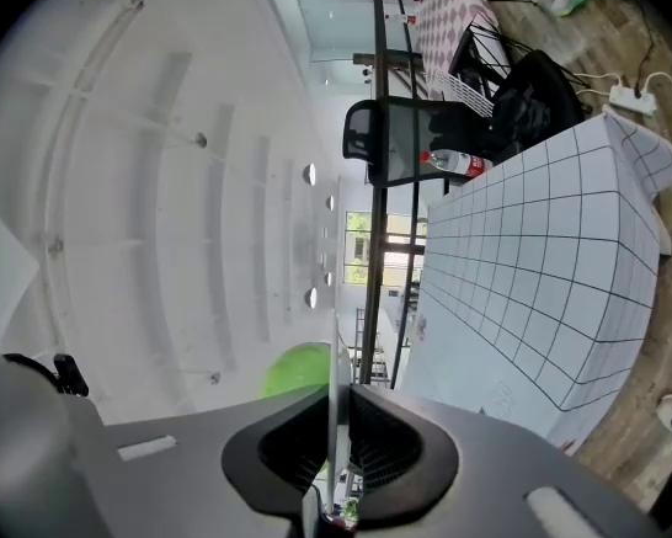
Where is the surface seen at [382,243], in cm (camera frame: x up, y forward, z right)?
(14.2, 98.8, 24.8)

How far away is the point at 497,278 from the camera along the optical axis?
345mm

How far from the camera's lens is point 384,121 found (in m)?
0.766

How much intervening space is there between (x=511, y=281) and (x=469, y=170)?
35.9cm

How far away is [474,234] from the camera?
457mm

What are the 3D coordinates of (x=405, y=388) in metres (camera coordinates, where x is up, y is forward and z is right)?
(-0.667, 0.876, 0.390)

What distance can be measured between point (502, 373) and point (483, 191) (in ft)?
1.517

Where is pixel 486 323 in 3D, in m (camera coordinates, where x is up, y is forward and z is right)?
(-0.125, 0.363, 0.369)

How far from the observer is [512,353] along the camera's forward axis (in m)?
0.259

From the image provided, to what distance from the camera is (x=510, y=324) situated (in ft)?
0.933

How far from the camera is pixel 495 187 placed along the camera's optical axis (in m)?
0.361

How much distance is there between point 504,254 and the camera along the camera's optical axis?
1.083 ft

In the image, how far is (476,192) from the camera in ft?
1.455

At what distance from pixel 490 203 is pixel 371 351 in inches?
38.13

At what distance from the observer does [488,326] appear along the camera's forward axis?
35.5 centimetres
